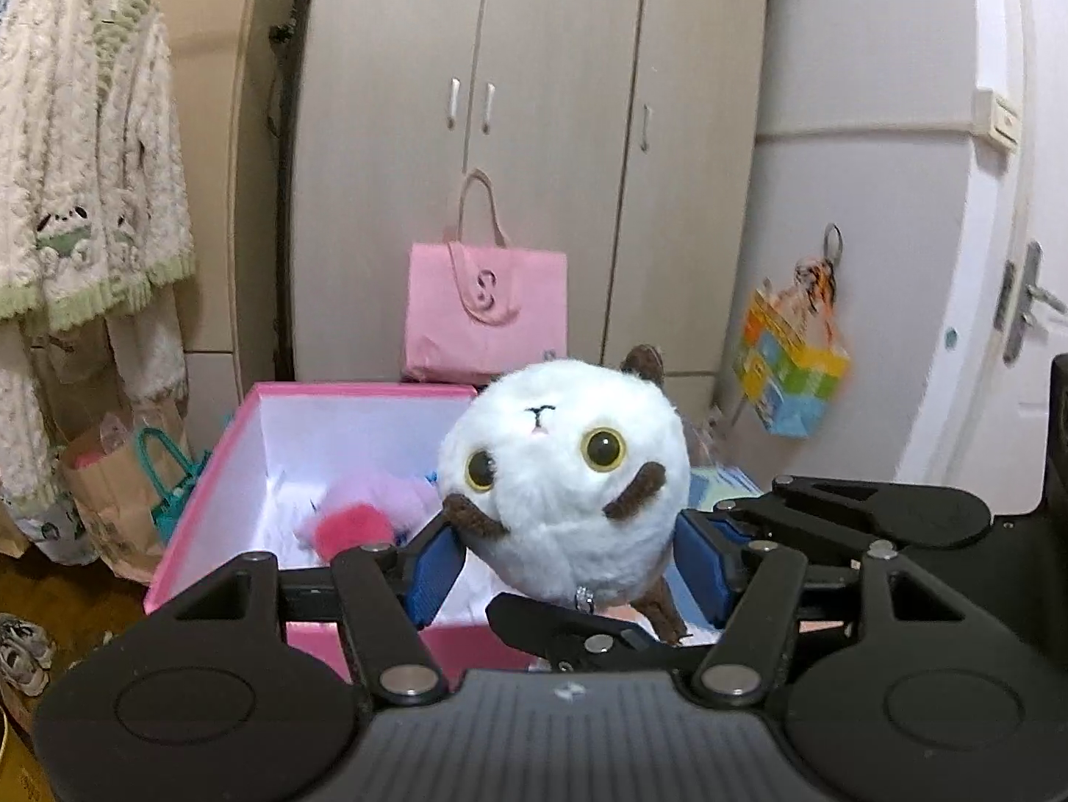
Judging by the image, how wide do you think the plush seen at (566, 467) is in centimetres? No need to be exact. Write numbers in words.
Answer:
seven centimetres
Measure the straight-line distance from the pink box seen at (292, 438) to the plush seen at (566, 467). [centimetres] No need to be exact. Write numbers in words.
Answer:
forty-one centimetres
